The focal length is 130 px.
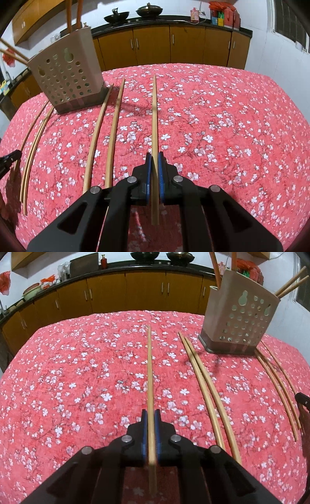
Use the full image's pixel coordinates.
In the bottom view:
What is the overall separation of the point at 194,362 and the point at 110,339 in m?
0.149

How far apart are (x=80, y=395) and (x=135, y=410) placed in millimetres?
72

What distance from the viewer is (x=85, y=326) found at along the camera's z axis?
0.254 m

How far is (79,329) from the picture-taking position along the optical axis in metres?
0.245

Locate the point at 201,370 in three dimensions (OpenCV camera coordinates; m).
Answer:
(0.065, -0.011, 0.173)

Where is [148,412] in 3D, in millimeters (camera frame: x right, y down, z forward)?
(-6, 33, 119)

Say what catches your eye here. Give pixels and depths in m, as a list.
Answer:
- perforated utensil holder (241, 314): 0.147 m
- floral tablecloth (67, 381): 0.151 m

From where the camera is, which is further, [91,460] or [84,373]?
[84,373]

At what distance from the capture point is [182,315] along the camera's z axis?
0.299m

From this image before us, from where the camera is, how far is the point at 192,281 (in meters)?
0.968

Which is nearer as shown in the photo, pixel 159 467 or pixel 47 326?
pixel 159 467

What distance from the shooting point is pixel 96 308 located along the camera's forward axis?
1.100 m

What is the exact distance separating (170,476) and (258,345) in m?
0.353

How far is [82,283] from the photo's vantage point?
0.851m

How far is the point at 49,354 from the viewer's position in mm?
190

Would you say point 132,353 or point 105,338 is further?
point 105,338

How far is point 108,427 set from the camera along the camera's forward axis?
117mm

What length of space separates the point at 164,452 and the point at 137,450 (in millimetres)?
16
